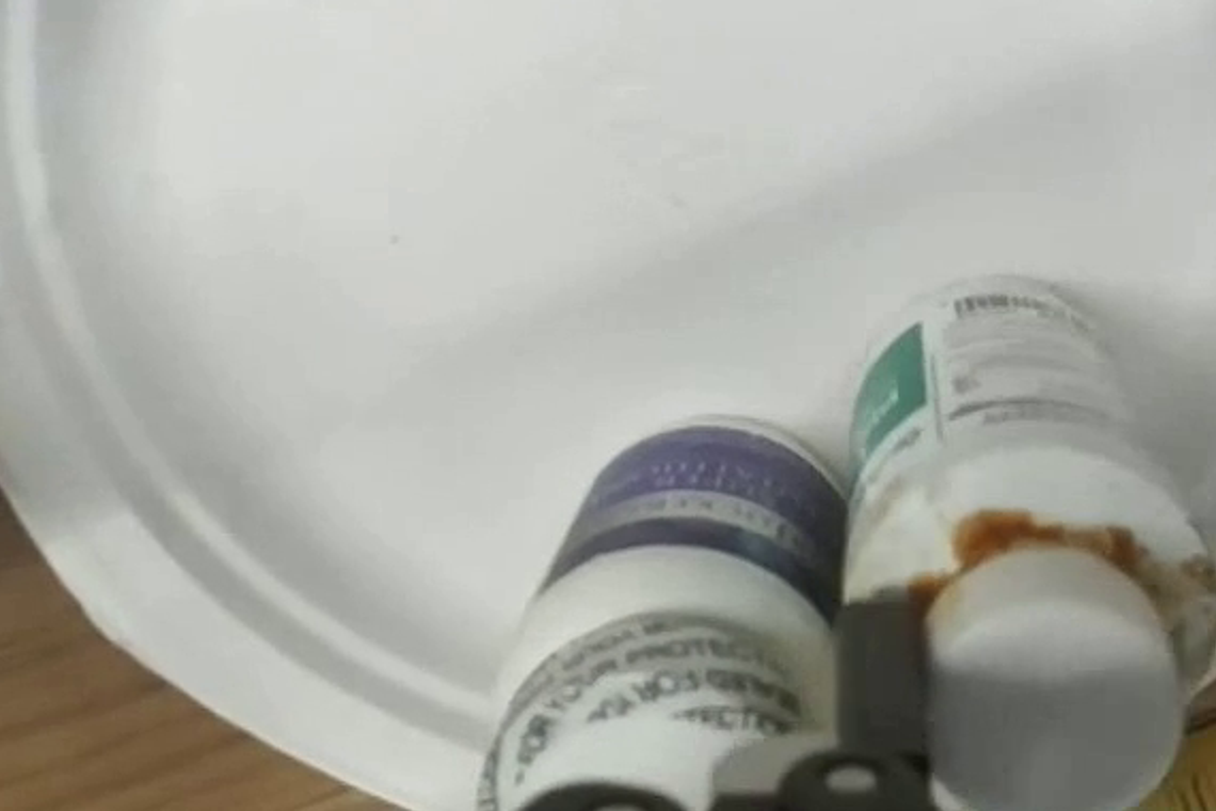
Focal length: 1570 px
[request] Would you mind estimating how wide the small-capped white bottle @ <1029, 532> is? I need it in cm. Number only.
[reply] 3
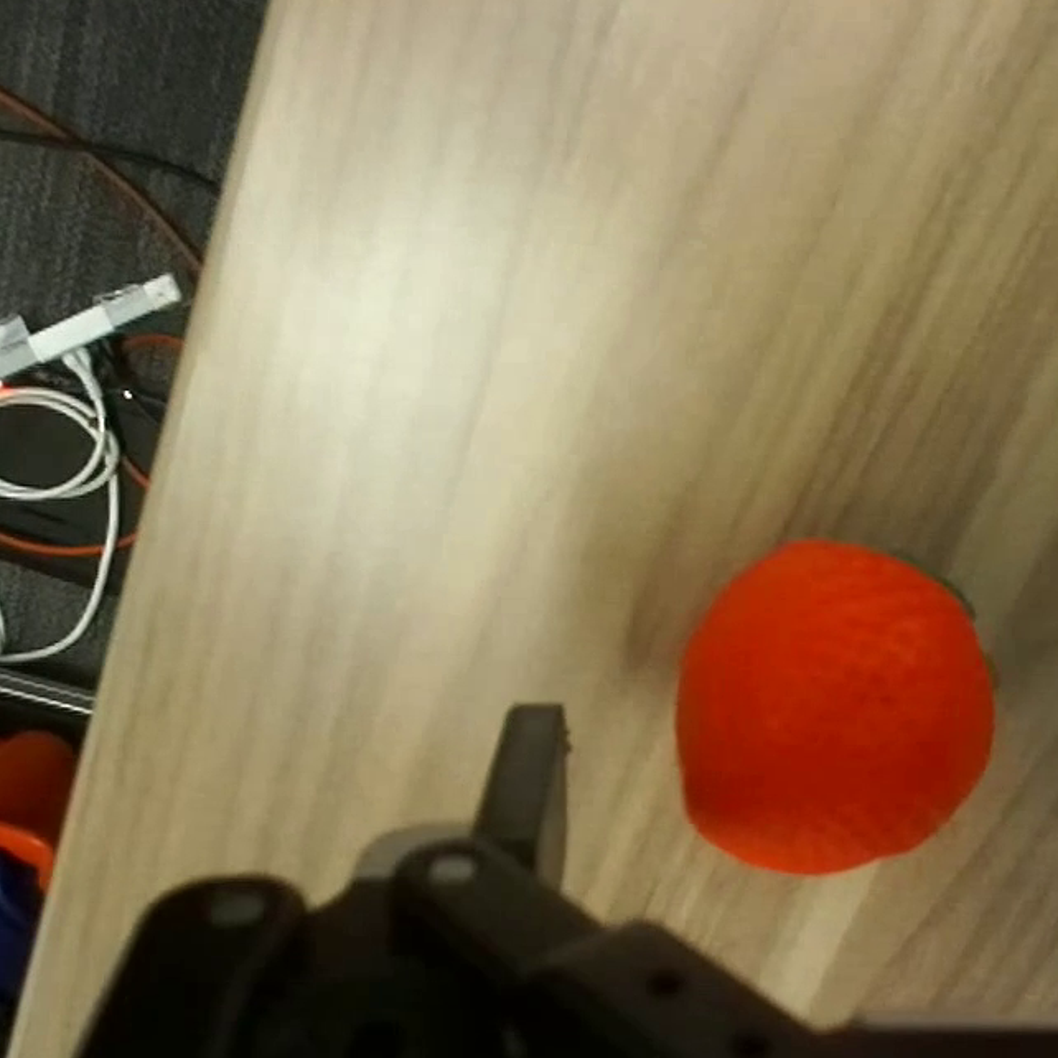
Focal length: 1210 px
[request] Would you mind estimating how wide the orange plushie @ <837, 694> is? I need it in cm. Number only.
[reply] 4
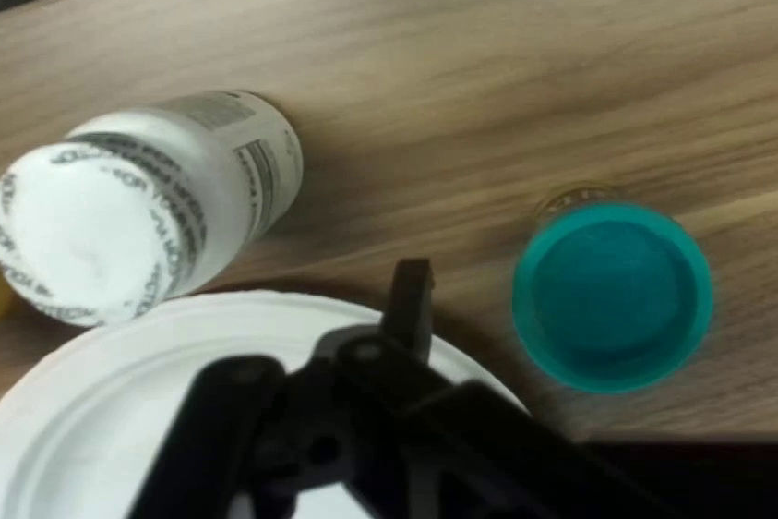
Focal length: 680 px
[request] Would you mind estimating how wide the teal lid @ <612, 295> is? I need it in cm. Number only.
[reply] 5
